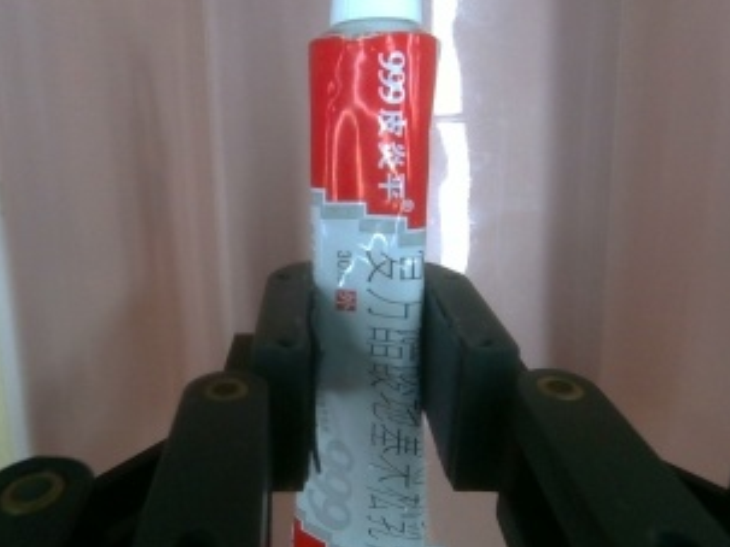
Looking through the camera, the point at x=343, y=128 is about 8.2 cm away.
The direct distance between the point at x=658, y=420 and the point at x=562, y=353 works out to 4.2 cm.
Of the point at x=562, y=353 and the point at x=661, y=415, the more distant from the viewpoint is the point at x=562, y=353.
